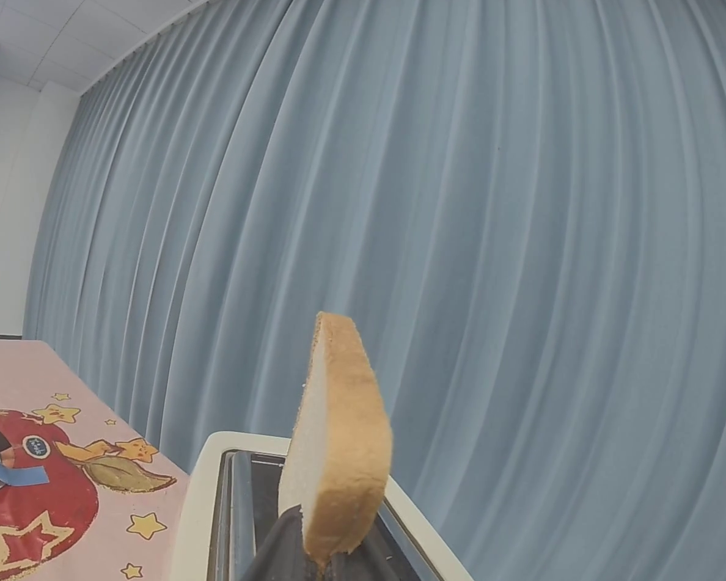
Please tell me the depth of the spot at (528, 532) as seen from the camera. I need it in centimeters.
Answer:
54.9 cm
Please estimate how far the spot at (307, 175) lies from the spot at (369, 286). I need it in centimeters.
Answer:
43.1 cm
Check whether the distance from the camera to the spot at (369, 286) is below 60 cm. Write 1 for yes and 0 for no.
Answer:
0
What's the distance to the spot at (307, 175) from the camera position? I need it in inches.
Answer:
38.4 in
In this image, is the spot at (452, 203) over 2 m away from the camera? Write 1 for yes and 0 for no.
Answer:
0
